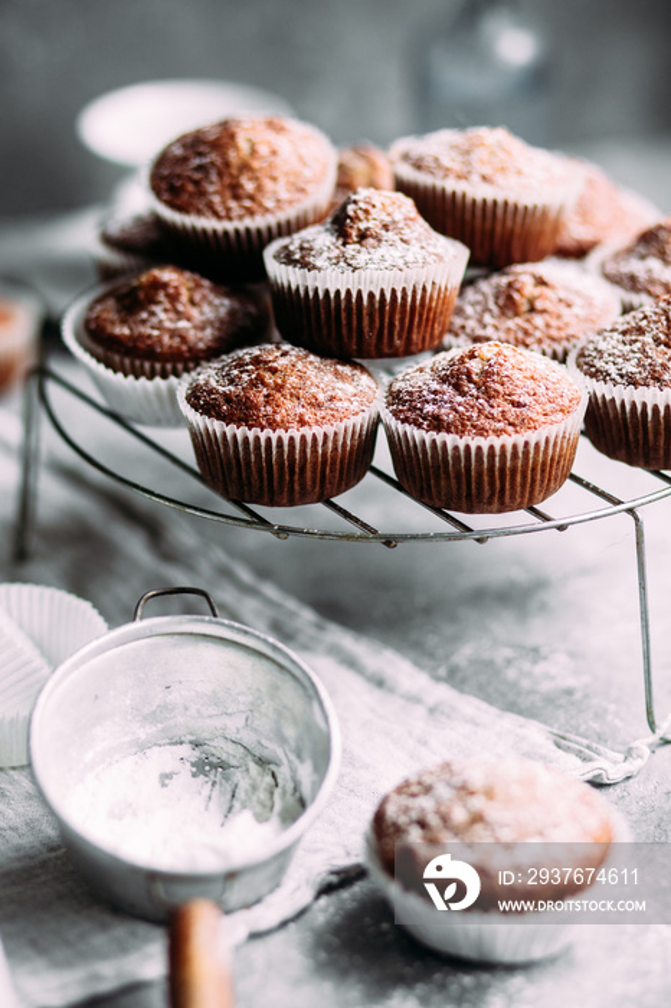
how far away is the powdered sugar dusted muffin @ [491, 808] from the pleated paper cupcake liner @ [366, 306]
A rough figure will do. Answer: 18cm
What's nearer the camera in this picture, the muffin @ [484, 848] or the banana muffin @ [281, 424]? Answer: the muffin
Can you tell me whether the pleated paper cupcake liner @ [366, 306] or the white paper muffin liner @ [477, 923] is closer to the camera? Answer: the white paper muffin liner
Camera distance of the powdered sugar dusted muffin @ [491, 808]? A rough figure will do. Answer: 45cm
Who is nearer to the camera, point [601, 774] or point [490, 789]? Answer: point [490, 789]
